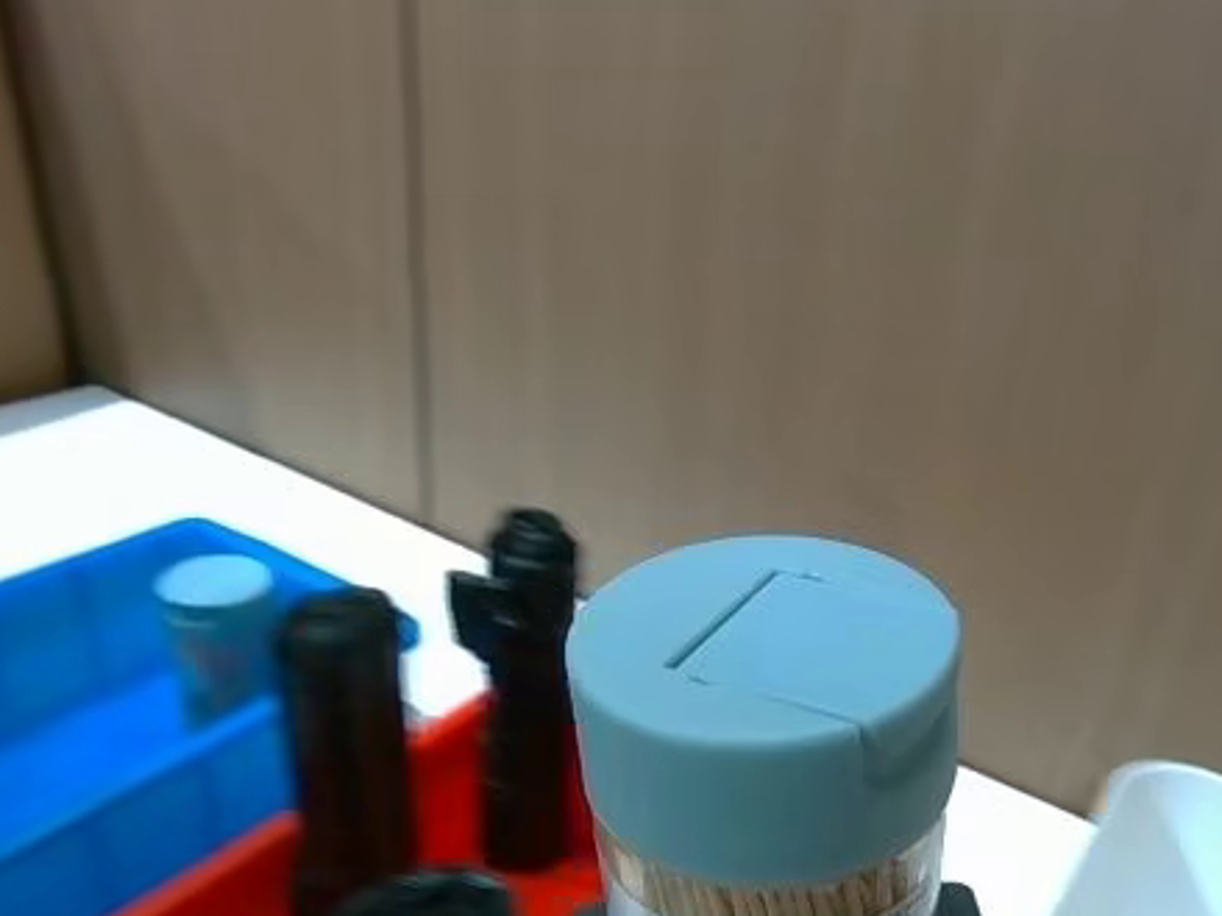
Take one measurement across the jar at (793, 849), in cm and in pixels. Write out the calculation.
Actual span: about 3.9 cm
Edges: (599, 849), (939, 849)
Span in the image = 939 - 599 = 340 px
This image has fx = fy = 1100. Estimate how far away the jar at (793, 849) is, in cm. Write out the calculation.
Distance from the camera = focal length * actual span / span in the image = 1100 * 3.9 / 340 = 12.6 cm
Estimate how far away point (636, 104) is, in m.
0.548
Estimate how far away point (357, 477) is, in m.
0.774
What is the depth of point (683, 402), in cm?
60.2
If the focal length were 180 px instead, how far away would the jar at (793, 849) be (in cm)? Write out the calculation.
Distance from the camera = focal length * actual span / span in the image = 180 * 3.9 / 340 = 2.1 cm
